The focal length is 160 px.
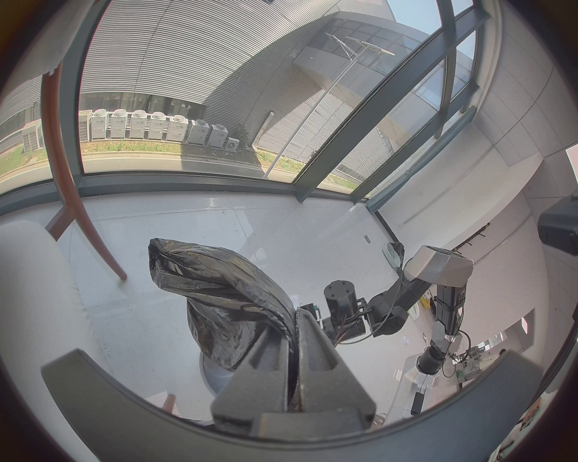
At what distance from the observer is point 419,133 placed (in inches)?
62.96

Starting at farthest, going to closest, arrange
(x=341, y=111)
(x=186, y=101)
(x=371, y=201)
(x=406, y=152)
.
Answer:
(x=371, y=201), (x=406, y=152), (x=341, y=111), (x=186, y=101)

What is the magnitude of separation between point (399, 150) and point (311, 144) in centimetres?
179.0

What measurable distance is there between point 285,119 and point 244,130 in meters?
0.243

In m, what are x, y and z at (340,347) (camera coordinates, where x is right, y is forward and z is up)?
(0.294, 0.741, -0.659)

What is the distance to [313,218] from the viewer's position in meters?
1.355

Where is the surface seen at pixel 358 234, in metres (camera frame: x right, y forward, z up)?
(0.845, 1.807, -0.041)

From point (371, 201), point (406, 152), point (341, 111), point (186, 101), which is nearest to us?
point (186, 101)

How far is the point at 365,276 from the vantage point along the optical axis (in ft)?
4.420

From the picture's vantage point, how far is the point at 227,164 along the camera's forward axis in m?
0.847

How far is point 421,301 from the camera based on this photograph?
2257mm

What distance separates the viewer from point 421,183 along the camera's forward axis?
2480 mm

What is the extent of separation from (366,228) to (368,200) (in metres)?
1.154

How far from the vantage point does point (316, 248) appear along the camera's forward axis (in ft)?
3.693

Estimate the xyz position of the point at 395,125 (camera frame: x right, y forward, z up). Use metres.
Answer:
(1.263, 1.411, 1.250)

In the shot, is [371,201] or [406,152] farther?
[371,201]

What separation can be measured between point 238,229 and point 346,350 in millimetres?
914

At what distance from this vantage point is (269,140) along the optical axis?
85.9cm

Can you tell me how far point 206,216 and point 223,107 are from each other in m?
0.521

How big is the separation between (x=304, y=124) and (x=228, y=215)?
0.725 metres

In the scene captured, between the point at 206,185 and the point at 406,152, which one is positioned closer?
the point at 206,185

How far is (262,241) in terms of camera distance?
0.859 m

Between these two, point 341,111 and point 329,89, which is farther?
point 341,111
